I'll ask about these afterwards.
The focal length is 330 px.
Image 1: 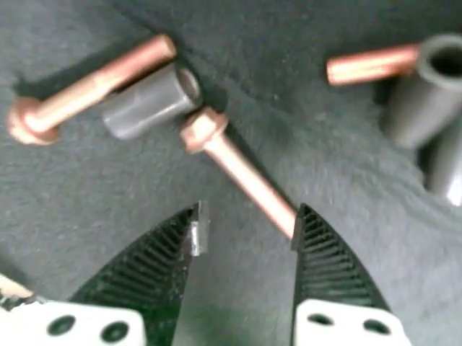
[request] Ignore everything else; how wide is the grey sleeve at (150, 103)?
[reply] 0.7 inches
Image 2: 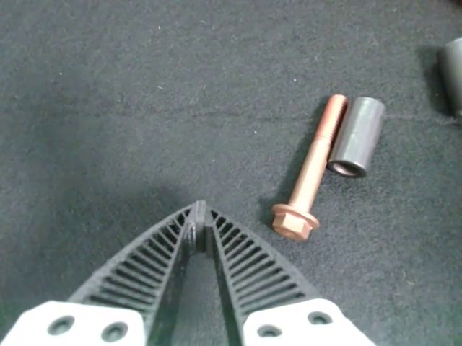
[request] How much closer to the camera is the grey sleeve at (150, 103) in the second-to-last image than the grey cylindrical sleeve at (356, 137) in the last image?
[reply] 1.0 inches
